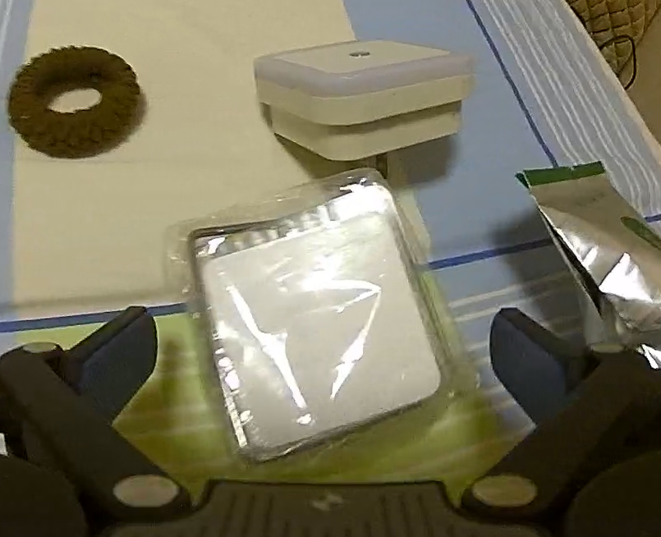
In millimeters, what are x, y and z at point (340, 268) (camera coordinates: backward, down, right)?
(-155, 0, 2)

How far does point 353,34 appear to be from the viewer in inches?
10.48

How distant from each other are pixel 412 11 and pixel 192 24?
112 millimetres

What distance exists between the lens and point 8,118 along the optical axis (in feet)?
0.62

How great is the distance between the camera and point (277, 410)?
0.14 meters

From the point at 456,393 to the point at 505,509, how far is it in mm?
144

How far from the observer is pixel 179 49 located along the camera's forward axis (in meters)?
0.23

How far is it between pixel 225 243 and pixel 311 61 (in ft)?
0.26

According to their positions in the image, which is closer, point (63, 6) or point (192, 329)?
point (192, 329)

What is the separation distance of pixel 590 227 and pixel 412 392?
8.8 cm

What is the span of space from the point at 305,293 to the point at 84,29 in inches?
6.24

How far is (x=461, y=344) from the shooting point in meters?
0.21

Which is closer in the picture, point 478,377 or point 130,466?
point 130,466

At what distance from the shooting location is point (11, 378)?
0.09 meters

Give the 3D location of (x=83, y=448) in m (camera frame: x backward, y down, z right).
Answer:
(-0.072, 0.024, -0.031)

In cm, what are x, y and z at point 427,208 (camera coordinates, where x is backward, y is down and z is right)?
(-23.4, -2.3, 3.7)

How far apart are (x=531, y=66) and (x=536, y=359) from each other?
217 millimetres

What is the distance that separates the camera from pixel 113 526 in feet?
0.20

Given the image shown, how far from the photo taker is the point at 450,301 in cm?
21.9

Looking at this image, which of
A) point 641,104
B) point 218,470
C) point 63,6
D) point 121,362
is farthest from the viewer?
point 641,104

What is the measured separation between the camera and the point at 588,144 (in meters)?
0.28

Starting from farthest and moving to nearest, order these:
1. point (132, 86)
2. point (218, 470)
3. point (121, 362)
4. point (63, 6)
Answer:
1. point (63, 6)
2. point (132, 86)
3. point (218, 470)
4. point (121, 362)

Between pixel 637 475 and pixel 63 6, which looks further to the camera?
pixel 63 6
